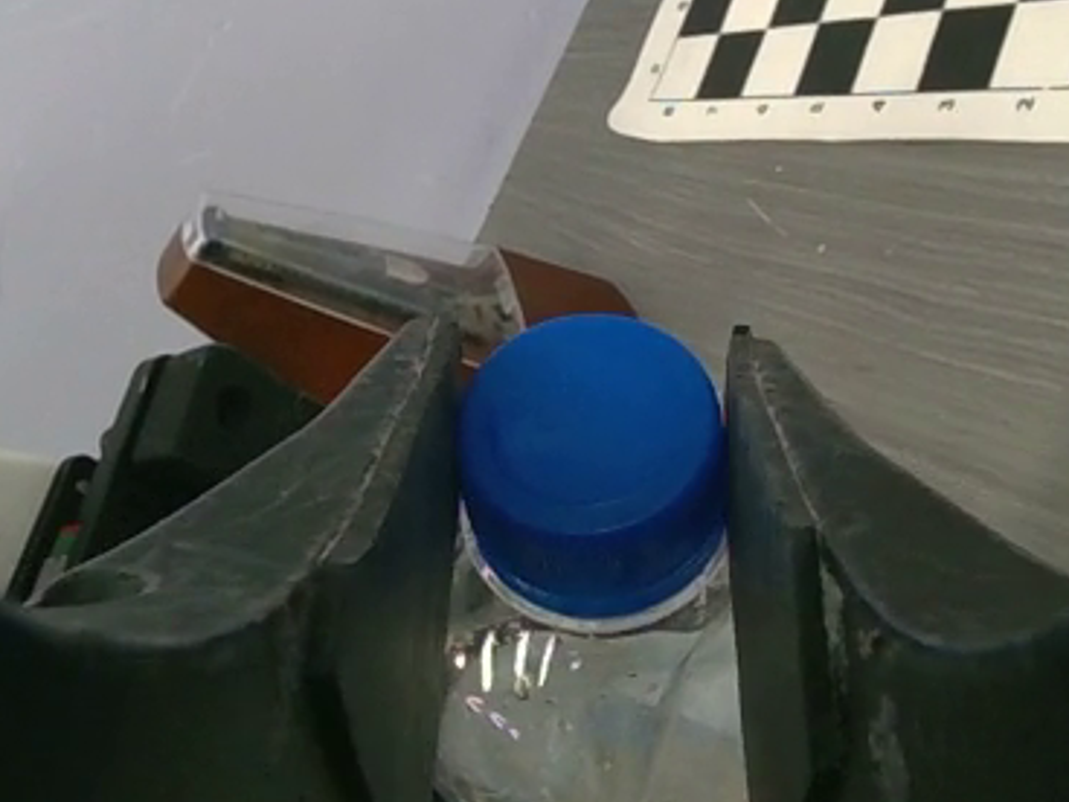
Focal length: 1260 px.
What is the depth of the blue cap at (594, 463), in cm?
13.4
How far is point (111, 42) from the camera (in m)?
0.697
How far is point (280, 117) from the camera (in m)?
0.748
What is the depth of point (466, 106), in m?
0.805
